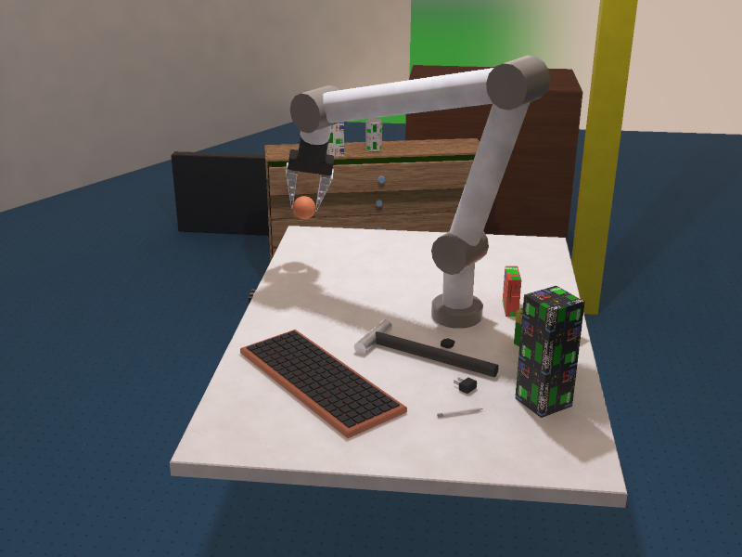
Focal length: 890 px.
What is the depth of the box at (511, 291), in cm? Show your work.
Actual span ≈ 10.5 cm
Opposite edges: (510, 316), (513, 267)
Span in the image = √((513 - 510)² + (316 - 267)²) = 49 px
Depth = focal length × actual span / span in the image = 890 × 10.5 / 49 = 190.7 cm
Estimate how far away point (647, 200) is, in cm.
480.9
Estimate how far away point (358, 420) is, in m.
1.513
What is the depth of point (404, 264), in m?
2.139
